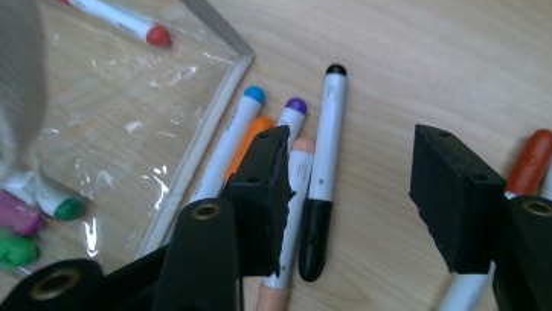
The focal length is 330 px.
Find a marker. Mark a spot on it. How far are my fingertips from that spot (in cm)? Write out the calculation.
Where the fingertips would meet: pixel (348, 147), depth ≈ 11.2 cm
Marker: pixel (317, 211), depth ≈ 19.6 cm
Forward = object depth − fingertip depth = 19.6 − 11.2 = 8.4 cm
Right of the fingertips ≈ -1.2 cm
Down from the fingertips ≈ 4.3 cm
Distance = √(forward² + right² + down²) = √(8.4² + (-1.2)² + 4.3²) = 9.5 cm
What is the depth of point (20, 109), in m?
0.24
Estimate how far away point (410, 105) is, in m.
0.22
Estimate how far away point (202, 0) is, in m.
0.18
